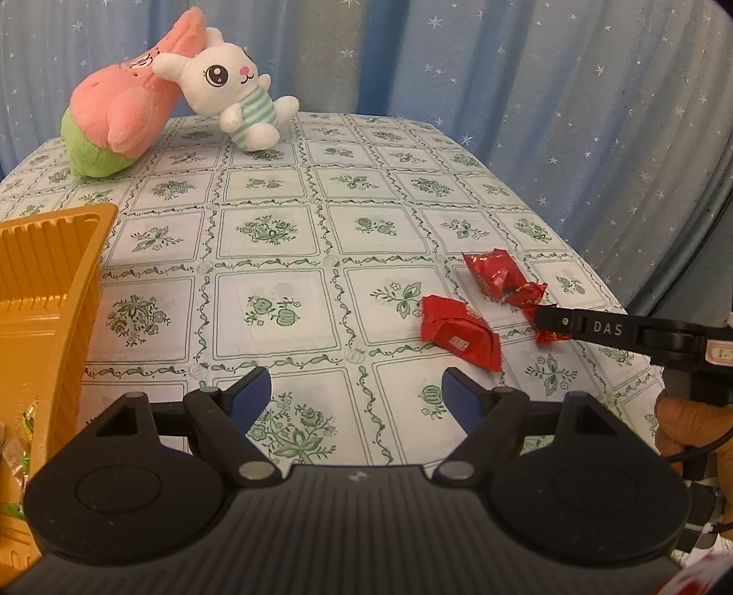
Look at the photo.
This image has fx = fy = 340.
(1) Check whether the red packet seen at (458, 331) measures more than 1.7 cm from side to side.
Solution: Yes.
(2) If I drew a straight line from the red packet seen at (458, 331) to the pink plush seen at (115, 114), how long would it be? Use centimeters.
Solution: 38.2 cm.
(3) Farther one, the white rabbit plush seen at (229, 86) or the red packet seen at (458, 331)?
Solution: The white rabbit plush.
